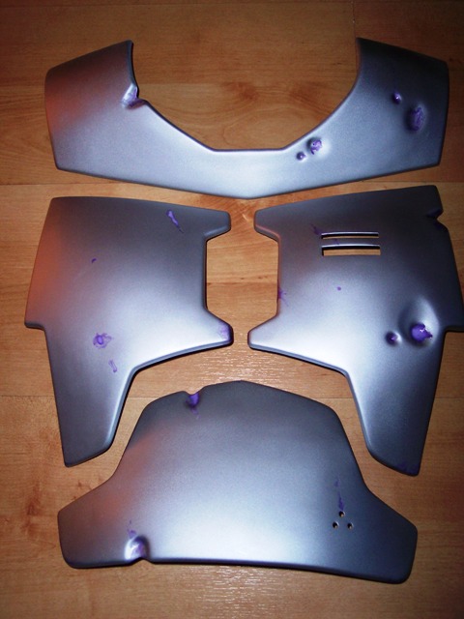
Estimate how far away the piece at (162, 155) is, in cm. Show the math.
Endpoints: (47, 122), (445, 117)
Actual size ≈ 36.1 cm
Size in pixels = sqrt((445 - 47)^2 + (122 - 117)^2) = 398 px
Focal length ≈ 680 px
Depth = focal length * actual size / size in pixels = 680 * 36.1 / 398 = 61.7 cm
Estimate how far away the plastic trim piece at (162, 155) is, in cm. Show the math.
Endpoints: (47, 122), (445, 117)
Actual size ≈ 36.1 cm
Size in pixels = sqrt((445 - 47)^2 + (122 - 117)^2) = 398 px
Depth = focal length * actual size / size in pixels = 680 * 36.1 / 398 = 61.7 cm
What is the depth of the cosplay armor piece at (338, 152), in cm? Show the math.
Endpoints: (47, 121), (447, 116)
Actual size ≈ 36.2 cm
Size in pixels = sqrt((447 - 47)^2 + (121 - 116)^2) = 400 px
Depth = focal length * actual size / size in pixels = 680 * 36.2 / 400 = 61.5 cm
